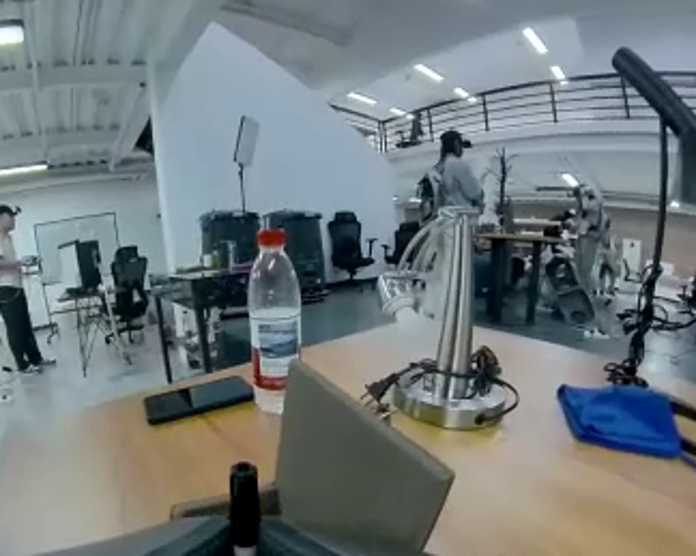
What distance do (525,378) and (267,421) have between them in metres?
0.42

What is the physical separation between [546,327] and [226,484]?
10.174 feet

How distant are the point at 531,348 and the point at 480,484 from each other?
0.48m

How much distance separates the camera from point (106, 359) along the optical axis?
267.8 centimetres

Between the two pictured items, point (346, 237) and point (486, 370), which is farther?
point (346, 237)

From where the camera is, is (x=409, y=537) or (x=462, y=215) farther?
(x=462, y=215)

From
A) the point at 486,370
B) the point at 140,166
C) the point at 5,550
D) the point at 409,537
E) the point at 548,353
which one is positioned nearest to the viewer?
the point at 409,537

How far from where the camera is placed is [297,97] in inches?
157.04

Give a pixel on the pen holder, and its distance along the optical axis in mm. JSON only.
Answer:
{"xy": [359, 443], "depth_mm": 84}

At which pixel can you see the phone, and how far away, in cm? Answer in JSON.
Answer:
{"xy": [198, 398], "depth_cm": 39.5}

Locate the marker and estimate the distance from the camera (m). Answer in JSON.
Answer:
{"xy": [243, 518], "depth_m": 0.077}

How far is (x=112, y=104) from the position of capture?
3179mm

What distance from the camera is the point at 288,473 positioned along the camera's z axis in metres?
0.11

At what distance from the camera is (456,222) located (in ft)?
1.33

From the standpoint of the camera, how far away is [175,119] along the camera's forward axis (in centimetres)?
275.7

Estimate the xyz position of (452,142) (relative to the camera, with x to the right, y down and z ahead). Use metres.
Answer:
(0.848, -1.086, 2.709)

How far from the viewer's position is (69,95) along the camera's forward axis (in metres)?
2.67

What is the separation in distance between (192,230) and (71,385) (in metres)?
1.87

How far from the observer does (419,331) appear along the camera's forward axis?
0.53m

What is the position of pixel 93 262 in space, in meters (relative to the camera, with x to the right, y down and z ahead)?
(-2.328, -0.276, 2.499)
